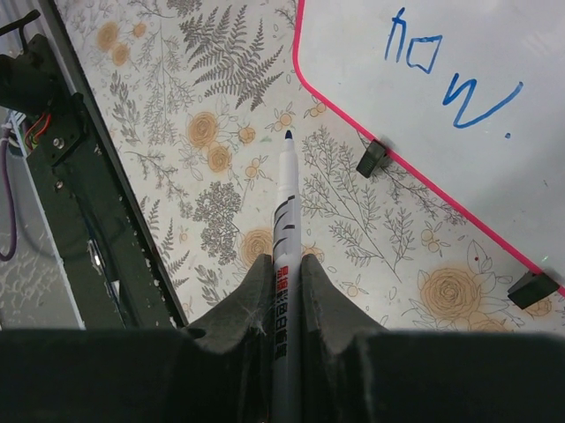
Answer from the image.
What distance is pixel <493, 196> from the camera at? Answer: 9.7 inches
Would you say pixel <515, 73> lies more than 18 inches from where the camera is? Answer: nope
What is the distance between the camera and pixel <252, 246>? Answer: 14.6 inches
